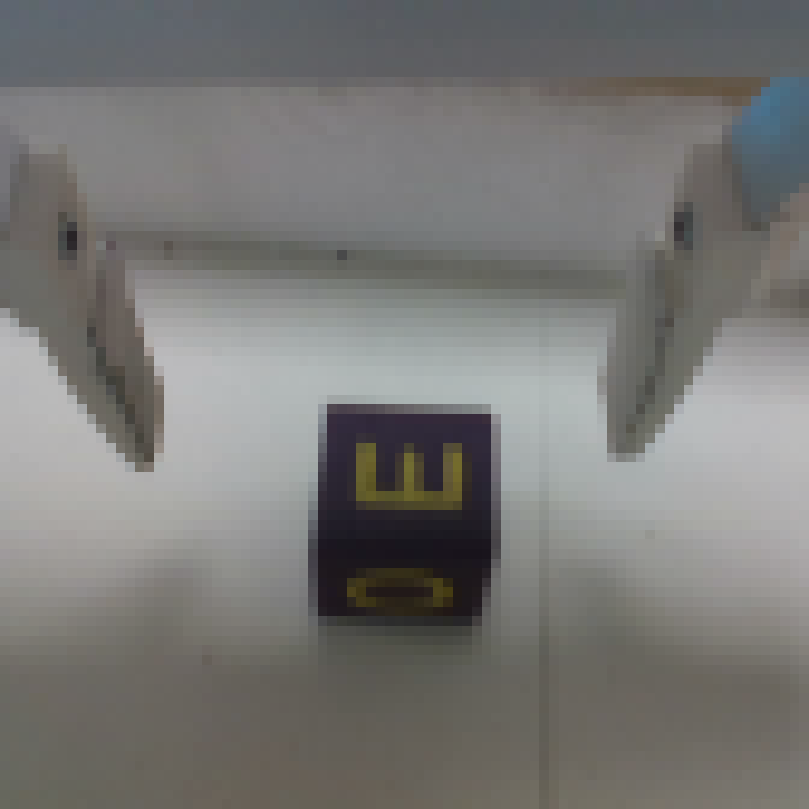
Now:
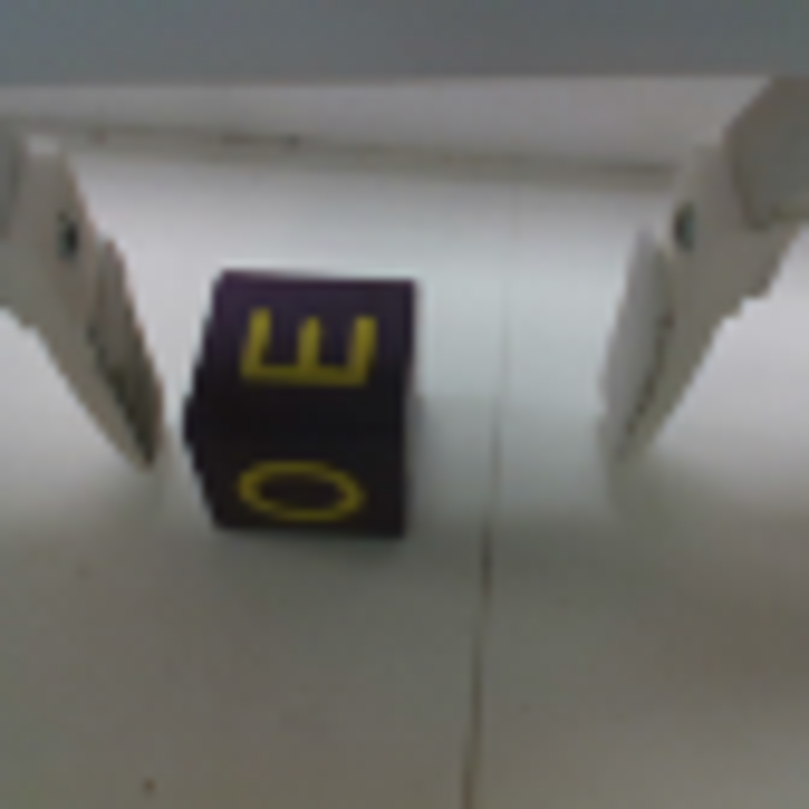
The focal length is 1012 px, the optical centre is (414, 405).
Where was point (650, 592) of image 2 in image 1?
[682, 663]
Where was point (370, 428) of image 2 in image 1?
[468, 546]
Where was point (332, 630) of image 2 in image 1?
[424, 705]
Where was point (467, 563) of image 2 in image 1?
[530, 642]
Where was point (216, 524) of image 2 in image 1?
[320, 616]
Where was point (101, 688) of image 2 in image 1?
[236, 763]
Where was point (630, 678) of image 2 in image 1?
[672, 738]
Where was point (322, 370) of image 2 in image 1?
[423, 494]
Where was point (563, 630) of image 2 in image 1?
[615, 699]
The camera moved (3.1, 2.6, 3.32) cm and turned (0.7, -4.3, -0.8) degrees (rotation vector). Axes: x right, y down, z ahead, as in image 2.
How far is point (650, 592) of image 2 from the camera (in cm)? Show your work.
Same point in image 1: (682, 663)
Lens distortion: small
With the camera's turn undone = (682, 663) rotated by (-0.7, 4.3, 0.8) degrees = (762, 687)
Disparity in x = 762 - 650 = 112 px
Pixels from centre = 762 - 414 = 348 px
Depth = (focal length * move right - pixels from centre * move ahead) / disparity = (1012 * 3.1 - 348 * 3.32) / 112 = (3137.2 - 1155.36) / 112 = 1981.84 / 112 = 17.7 cm
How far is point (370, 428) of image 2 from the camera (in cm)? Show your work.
Same point in image 1: (468, 546)
Lens distortion: small
With the camera's turn undone = (468, 546) rotated by (-0.7, 4.3, 0.8) degrees = (543, 561)
Disparity in x = 543 - 370 = 173 px
Pixels from centre = 543 - 414 = 129 px
Depth = (focal length * move right - pixels from centre * move ahead) / disparity = (1012 * 3.1 - 129 * 3.32) / 173 = (3137.2 - 428.28) / 173 = 2708.92 / 173 = 15.7 cm
